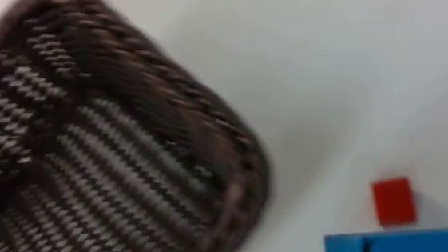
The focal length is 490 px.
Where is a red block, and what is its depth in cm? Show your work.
Position in the image: (393, 195)
Edges: (390, 179), (398, 224)
Size in the image = sqrt((398 - 390)**2 + (224 - 179)**2) = 46 px
True size ~ 3.7 cm
Distance = focal length * true size / size in the image = 490 * 3.7 / 46 = 39.4 cm
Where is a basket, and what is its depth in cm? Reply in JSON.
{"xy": [133, 178], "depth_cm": 45.6}
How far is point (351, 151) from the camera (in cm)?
41.9
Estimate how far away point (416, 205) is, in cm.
39.4
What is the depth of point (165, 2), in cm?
51.7
